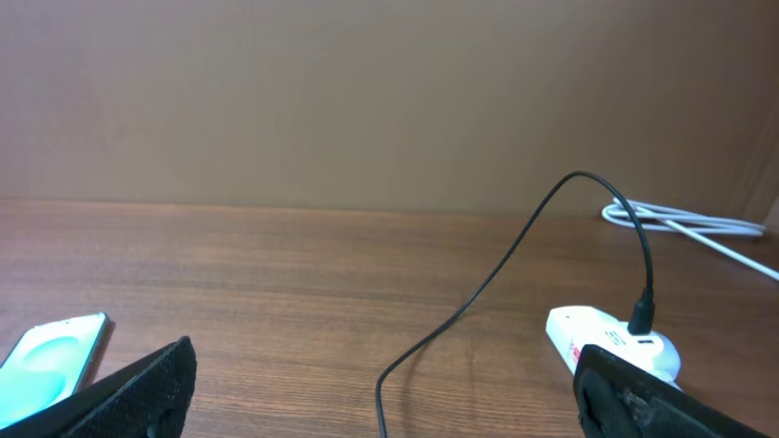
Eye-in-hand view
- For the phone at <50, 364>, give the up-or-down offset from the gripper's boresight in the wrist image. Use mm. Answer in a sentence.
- To line the gripper up with the phone at <50, 364> in its own frame, it must move 177 millimeters down.
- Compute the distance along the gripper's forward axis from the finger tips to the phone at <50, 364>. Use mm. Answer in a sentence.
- The approach-axis offset between the TCP and the phone at <50, 364> is 174 millimeters.
